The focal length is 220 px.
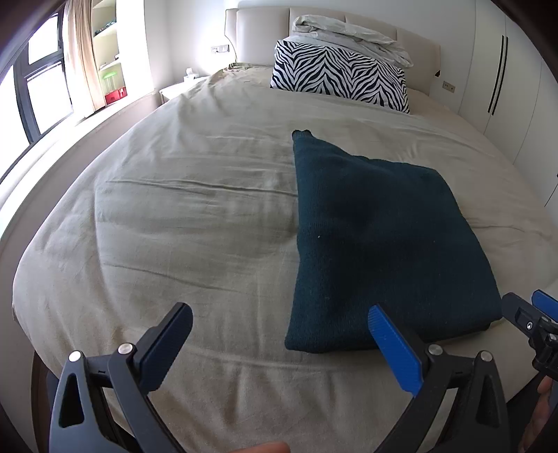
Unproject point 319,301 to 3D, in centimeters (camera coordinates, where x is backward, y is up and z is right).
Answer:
(-14.6, -4.4, 2.8)

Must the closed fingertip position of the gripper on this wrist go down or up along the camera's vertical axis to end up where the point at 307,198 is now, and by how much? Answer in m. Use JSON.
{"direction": "up", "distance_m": 0.074}

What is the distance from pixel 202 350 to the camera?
144 mm

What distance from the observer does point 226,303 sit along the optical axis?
17.4 centimetres

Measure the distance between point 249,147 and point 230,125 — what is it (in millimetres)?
123

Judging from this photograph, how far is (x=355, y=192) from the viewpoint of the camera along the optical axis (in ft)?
0.68

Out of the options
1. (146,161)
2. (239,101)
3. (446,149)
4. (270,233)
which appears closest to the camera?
(270,233)

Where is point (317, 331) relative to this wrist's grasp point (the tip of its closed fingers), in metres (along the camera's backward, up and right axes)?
(-0.005, -0.028, 0.026)

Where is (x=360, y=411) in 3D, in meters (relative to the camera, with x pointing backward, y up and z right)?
(-0.113, -0.129, 0.061)

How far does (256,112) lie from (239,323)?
50.5 centimetres

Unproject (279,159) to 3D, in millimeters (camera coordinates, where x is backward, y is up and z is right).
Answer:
(-324, 128, 0)

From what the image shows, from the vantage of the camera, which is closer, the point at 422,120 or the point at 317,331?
the point at 317,331

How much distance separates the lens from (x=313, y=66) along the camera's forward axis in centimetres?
64.8

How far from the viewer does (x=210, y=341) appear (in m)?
0.15

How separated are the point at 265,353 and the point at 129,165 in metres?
0.39

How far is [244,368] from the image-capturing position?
0.14 metres

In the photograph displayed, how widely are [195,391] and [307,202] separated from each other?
18.9 cm

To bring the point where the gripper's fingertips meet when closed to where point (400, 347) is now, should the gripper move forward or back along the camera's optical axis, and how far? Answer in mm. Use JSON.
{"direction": "back", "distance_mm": 63}

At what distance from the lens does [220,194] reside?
26.1 cm

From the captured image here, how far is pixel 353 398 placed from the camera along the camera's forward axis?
0.397ft

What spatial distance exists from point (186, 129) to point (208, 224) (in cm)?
31.7

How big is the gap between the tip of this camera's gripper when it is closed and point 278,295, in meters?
0.05

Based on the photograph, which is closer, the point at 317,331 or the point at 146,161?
the point at 317,331

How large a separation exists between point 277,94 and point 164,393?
2.602 feet

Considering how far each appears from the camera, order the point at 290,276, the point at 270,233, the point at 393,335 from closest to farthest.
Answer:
the point at 393,335 < the point at 290,276 < the point at 270,233

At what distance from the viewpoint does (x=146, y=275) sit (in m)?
0.18
